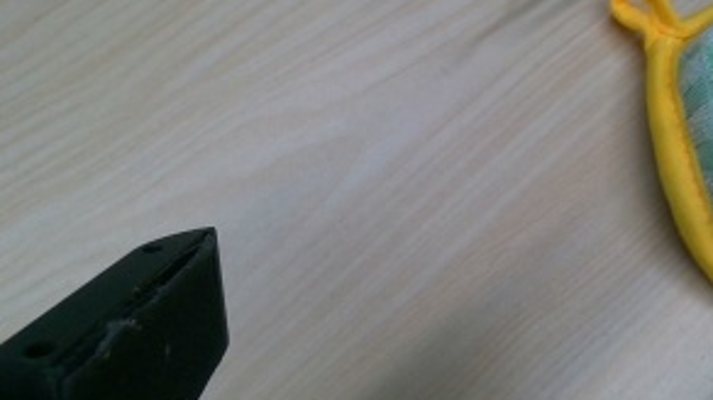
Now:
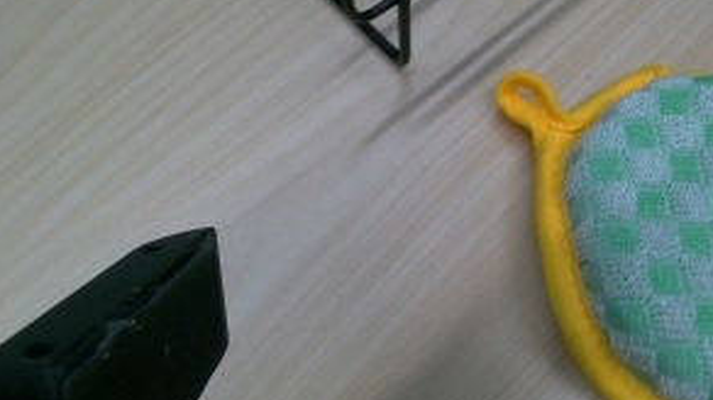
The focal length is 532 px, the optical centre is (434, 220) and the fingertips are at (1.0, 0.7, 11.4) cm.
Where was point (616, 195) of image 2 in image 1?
out of view
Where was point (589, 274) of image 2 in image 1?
[706, 154]
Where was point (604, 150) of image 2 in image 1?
out of view
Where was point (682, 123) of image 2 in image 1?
out of view
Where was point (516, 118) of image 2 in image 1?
[628, 23]
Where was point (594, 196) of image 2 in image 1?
out of view
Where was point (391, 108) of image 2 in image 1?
[503, 11]
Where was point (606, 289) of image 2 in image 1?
out of view
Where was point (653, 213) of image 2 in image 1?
out of view
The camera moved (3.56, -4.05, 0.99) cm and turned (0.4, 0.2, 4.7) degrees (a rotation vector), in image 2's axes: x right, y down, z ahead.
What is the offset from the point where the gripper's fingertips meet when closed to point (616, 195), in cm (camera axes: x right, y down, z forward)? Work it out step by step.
Match in image 1: out of view, so can't triangulate
Estimated depth ≈ 15.1 cm
Right of the camera = (x − centre x) × depth / focal length = (616 − 434) × 15.1 / 532 = 5.2 cm
Down from the camera = (y − centre y) × depth / focal length = (195 − 220) × 15.1 / 532 = -0.7 cm
Offset = (right, down, depth) − fingertips = (5.2, -0.7, 15.1) − (1.0, 0.7, 11.4) = (4.2, -1.4, 3.7) cm
Would the fingertips close on that exact spot? no
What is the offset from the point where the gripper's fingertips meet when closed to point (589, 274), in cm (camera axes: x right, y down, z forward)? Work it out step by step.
Match in image 1: (706, 154)
Lens distortion: small
With the camera's turn undone = (706, 154) rotated by (-0.4, -0.2, -4.7) degrees = (697, 136)
Disparity in y = 136 − 274 = -138 px
Pixels from centre = 136 − 220 = -84 px
Depth = (focal length × move down − pixels from centre × move ahead) / disparity = (532 × (-4.05) − (-84) × 0.99) / (-138) = (-2154.6 − (-83.16)) / (-138) = -2071.44 / (-138) = 15.0 cm
Right of the camera = (x − centre x) × depth / focal length = (589 − 434) × 15.0 / 532 = 4.4 cm
Down from the camera = (y − centre y) × depth / focal length = (274 − 220) × 15.0 / 532 = 1.5 cm
Offset = (right, down, depth) − fingertips = (4.4, 1.5, 15.0) − (1.0, 0.7, 11.4) = (3.4, 0.8, 3.6) cm
Would the fingertips close on that exact spot? no
